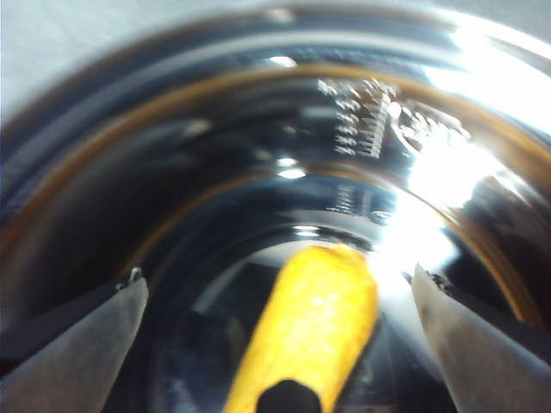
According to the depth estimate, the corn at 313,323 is four inches from the camera.
